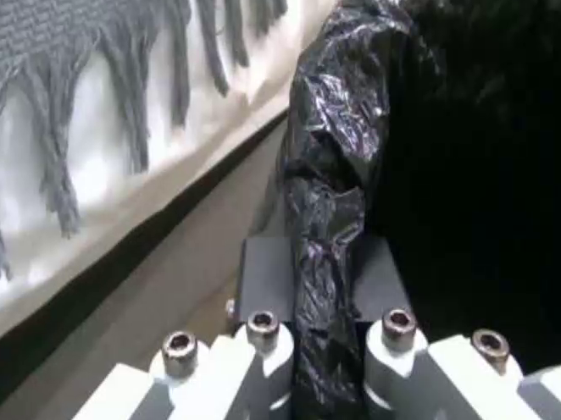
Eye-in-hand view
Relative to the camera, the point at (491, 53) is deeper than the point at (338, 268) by 2 in.
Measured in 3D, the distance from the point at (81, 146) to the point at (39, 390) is 11 in.
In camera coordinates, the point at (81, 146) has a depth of 13 in.
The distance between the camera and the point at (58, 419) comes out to 20 in.
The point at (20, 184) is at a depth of 11 in.
